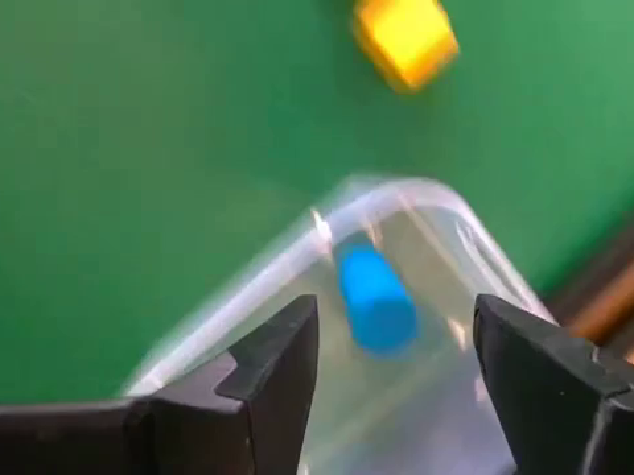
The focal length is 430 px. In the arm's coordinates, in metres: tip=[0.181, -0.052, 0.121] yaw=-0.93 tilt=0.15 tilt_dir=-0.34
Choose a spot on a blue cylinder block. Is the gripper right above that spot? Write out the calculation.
Blue cylinder block: pixel (374, 302)
Spot straight below the gripper: (349, 209)
Gap right in the image ≈ 0.004 m
Gap up in the image ≈ -0.028 m
Image right, in the arm's axes = (cos(yaw), sin(yaw)) = (cos(-0.93), sin(-0.93)) = (0.598, -0.802)
Image up, in the arm's axes = (-sin(yaw), cos(yaw)) = (0.802, 0.598)
Move = gap right × image right + gap up × image up = 0.004 × (0.598, -0.802) + (-0.028) × (0.802, 0.598) = (-0.020, -0.020) m
Target = tip + move = (0.181, -0.052) + (-0.020, -0.020) = (0.161, -0.072) m
Distance to move = √((-0.020)² + (-0.020)²) = 0.028 m
Lined up (within 0.02 m)? 0.028 ≥ 0.02, so no
